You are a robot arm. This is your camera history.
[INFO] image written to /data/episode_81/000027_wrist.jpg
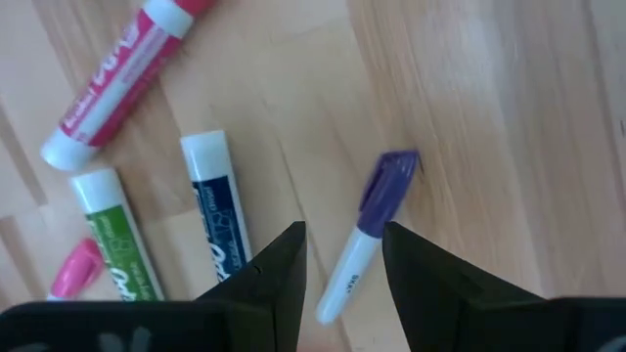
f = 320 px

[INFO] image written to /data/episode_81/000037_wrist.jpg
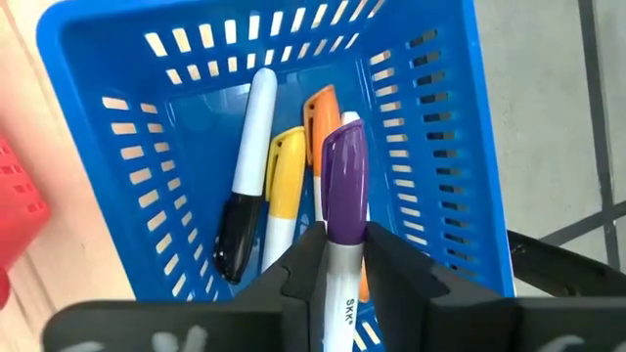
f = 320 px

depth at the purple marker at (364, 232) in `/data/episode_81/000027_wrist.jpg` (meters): 0.129
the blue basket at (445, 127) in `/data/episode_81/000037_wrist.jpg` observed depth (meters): 0.116
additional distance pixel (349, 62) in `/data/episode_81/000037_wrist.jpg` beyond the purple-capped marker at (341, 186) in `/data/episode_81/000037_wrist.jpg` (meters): 0.046
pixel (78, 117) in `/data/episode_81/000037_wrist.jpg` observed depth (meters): 0.071
